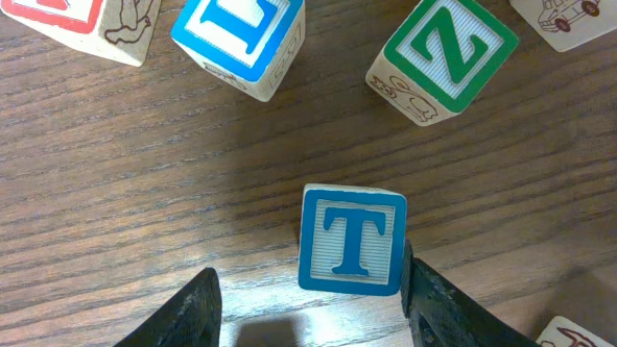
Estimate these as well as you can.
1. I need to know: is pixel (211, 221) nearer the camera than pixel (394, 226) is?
no
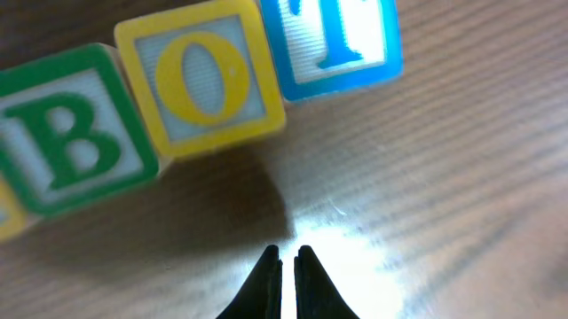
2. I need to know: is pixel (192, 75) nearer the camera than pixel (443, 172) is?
yes
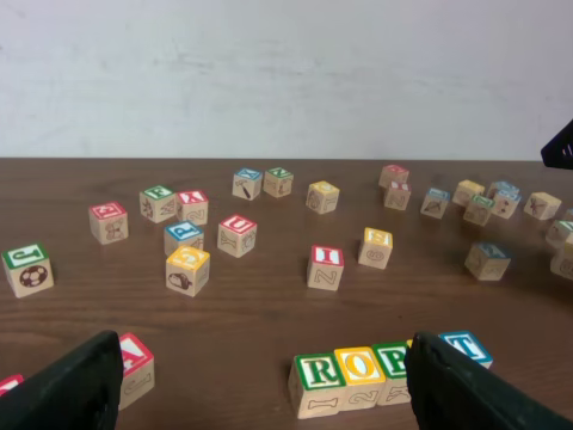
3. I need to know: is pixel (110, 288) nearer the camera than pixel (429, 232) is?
yes
